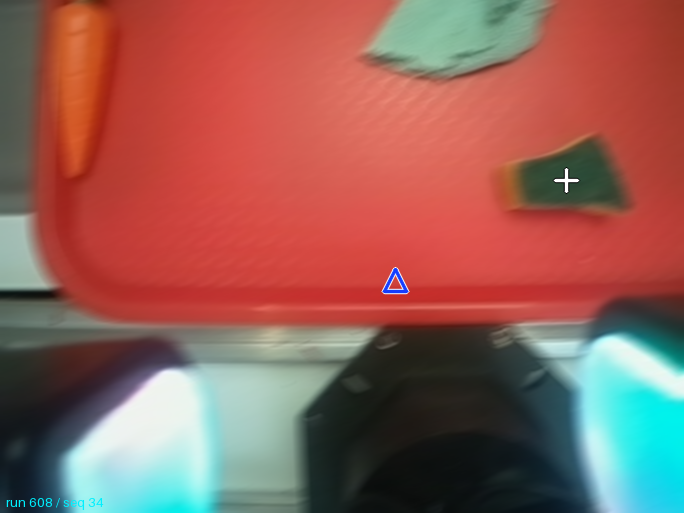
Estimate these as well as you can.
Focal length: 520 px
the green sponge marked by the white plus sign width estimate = 1.2 inches
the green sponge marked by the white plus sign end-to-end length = 2.4 inches
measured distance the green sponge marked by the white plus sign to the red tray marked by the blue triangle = 4.1 inches
